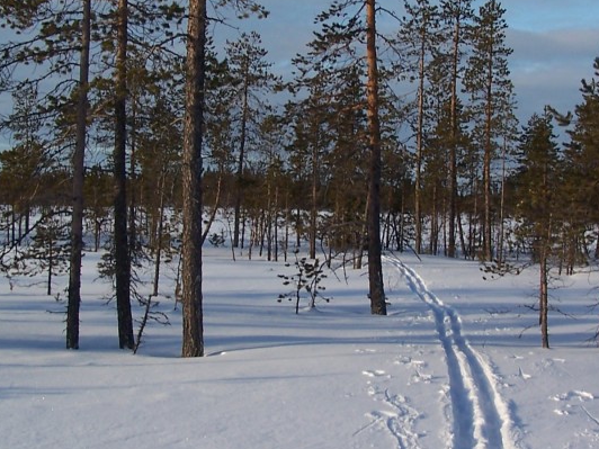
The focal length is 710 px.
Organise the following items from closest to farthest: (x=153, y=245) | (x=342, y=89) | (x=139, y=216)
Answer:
(x=342, y=89) → (x=153, y=245) → (x=139, y=216)

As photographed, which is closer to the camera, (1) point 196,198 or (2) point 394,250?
(1) point 196,198

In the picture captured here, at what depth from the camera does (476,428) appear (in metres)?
8.13

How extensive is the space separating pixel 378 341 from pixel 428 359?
2.12m

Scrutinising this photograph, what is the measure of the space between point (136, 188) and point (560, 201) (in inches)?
1054

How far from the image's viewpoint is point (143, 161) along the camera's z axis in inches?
1081

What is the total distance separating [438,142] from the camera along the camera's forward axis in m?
39.4

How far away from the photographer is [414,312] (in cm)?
1926

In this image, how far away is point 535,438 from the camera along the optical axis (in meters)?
7.81

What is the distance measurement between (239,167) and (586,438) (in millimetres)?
35412

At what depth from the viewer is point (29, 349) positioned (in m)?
13.6

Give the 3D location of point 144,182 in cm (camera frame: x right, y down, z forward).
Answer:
(-789, -216, 3659)

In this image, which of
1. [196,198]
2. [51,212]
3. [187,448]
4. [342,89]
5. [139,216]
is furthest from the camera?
[139,216]

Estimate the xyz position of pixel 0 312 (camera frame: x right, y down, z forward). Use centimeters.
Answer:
(-798, 232, 1953)

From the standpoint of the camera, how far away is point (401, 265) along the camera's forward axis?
3411cm

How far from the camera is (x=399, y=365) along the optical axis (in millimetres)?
11491

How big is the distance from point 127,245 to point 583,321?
12.8m

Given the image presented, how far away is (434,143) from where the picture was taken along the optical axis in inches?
1589

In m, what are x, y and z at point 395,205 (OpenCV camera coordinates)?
(6.88, -1.39, 50.19)

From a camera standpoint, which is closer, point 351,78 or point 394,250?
point 351,78

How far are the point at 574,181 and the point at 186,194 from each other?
389 inches

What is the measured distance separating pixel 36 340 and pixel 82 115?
478 centimetres
